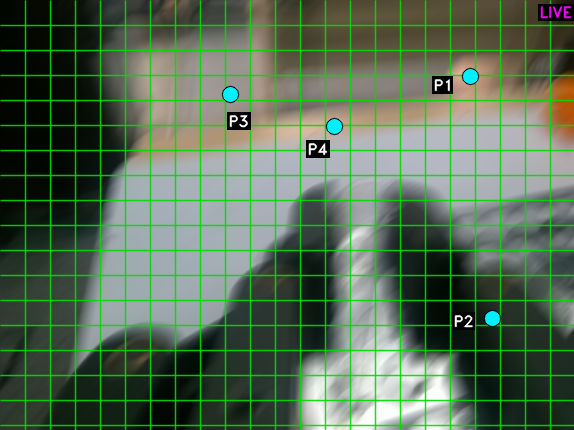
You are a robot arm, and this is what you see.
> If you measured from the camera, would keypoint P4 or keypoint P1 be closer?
The nearer one is keypoint P4.
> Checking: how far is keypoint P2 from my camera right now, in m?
Close to 0.06 m.
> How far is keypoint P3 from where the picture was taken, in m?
The camera is 2.31 m from keypoint P3.
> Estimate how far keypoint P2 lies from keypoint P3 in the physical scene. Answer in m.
Approximately 2.39 m.
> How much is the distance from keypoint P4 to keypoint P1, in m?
approx 1.83 m
